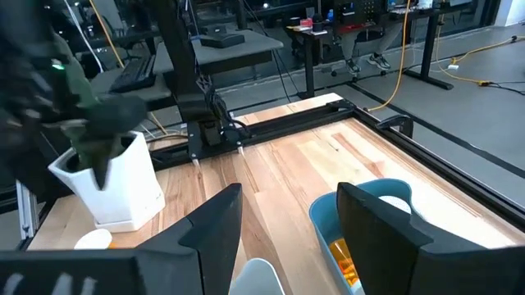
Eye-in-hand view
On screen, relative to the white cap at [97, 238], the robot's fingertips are higher.
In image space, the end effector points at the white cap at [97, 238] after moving down.
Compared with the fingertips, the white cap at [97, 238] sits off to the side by 0.250 m to the left.
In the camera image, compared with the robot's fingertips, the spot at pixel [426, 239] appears lower.
